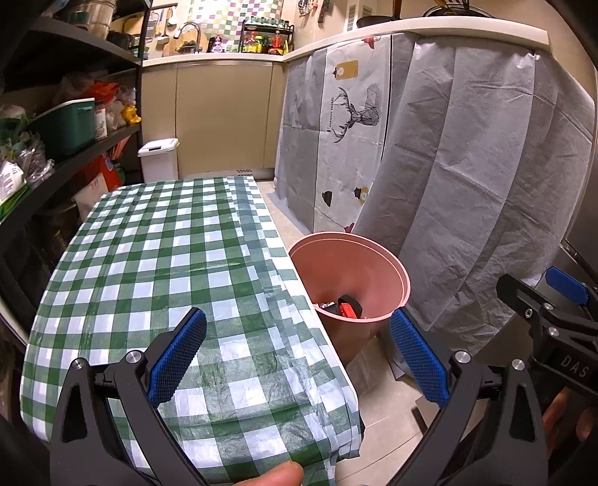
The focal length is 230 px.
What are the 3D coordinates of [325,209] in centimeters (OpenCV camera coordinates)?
(9.3, -12.4, 82.8)

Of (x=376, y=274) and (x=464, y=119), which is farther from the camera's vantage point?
(x=376, y=274)

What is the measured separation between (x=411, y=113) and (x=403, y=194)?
0.18 metres

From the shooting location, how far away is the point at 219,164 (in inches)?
50.87

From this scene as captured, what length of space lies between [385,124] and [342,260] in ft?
1.19

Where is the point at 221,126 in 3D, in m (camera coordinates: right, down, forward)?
(-0.450, -0.670, 1.148)

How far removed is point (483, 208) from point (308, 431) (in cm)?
40.5

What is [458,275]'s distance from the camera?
13.83 inches

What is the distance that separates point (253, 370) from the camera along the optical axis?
214 mm

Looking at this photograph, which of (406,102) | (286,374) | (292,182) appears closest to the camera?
(286,374)

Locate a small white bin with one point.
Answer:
(159, 159)

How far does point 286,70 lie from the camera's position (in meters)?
1.02

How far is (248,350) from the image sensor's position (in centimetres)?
23.4

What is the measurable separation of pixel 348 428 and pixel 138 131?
1.43 metres

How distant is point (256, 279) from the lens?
1.069ft

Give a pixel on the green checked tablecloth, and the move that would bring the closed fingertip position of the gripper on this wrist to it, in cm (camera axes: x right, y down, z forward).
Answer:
(157, 262), offset (-23.2, -0.4, 19.4)

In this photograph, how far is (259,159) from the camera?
1.37m

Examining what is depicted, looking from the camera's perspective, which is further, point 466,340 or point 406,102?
point 406,102

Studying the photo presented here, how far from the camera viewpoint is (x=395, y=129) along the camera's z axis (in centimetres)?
42.1
